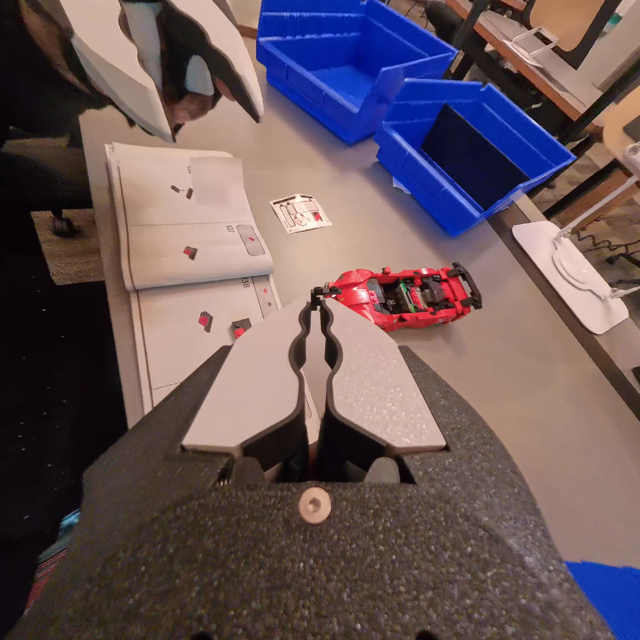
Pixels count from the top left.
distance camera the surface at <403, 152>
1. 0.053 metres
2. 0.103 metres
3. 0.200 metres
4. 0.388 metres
4
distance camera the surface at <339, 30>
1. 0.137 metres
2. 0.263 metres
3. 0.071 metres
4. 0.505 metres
4
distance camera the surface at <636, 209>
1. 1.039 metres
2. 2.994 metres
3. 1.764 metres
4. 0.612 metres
2
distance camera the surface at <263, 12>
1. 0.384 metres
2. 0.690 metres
1
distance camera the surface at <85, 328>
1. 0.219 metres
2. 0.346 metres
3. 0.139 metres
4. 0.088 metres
1
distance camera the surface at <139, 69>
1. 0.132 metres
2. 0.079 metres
1
